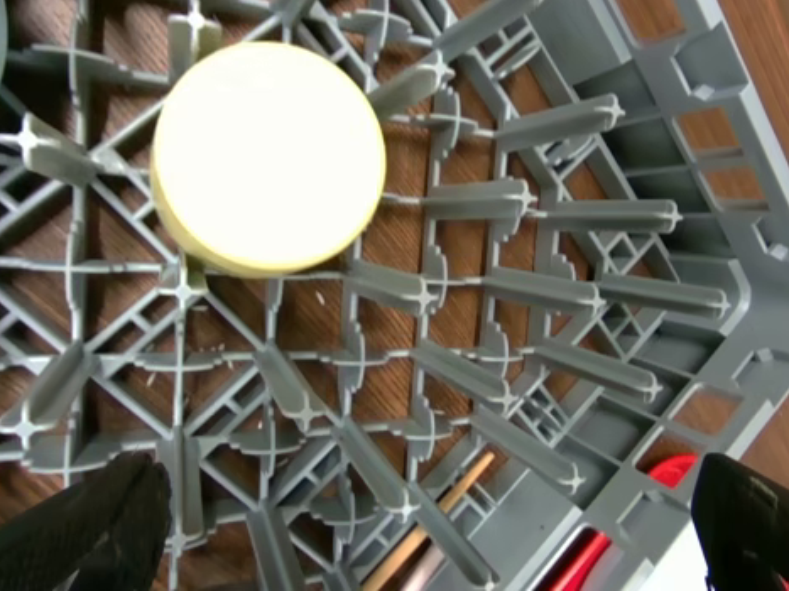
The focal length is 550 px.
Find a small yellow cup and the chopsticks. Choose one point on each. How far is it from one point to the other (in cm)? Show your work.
Small yellow cup: at (269, 161), depth ≈ 13.5 cm
Chopsticks: at (465, 483), depth ≈ 29.0 cm
Offset in the image plane ≈ 14.6 cm
Depth offset = 29.0 - 13.5 = 15.5 cm
Straight-line distance = √(offset in the image plane² + depth offset²) = √(14.6² + 15.5²) = 21.3 cm
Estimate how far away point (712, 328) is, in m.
0.308
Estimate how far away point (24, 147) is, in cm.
13.4
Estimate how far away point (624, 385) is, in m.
0.245
